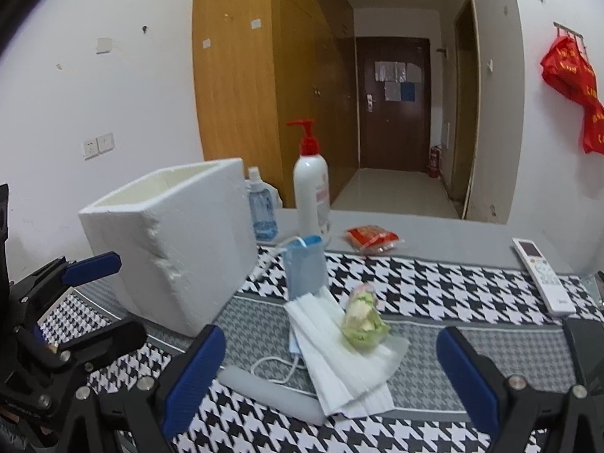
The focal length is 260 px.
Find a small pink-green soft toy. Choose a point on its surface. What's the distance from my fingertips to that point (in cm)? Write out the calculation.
Where the fingertips would meet: at (332, 325), depth ≈ 12.9 cm
Small pink-green soft toy: at (364, 318), depth ≈ 23.0 cm
Ahead = object depth - fingertip depth = 23.0 - 12.9 = 10.1 cm
Right of the fingertips ≈ 3.0 cm
Down from the fingertips ≈ 2.2 cm
Distance = sqrt(ahead^2 + right^2 + down^2) = sqrt(10.1^2 + 3.0^2 + 2.2^2) = 10.8 cm
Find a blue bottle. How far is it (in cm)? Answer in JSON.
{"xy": [261, 210], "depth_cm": 42.8}
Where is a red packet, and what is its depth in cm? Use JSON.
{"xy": [372, 238], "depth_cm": 39.0}
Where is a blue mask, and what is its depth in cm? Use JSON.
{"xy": [306, 269], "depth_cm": 26.0}
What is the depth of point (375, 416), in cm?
18.4
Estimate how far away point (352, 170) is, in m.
3.354
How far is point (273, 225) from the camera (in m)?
0.454
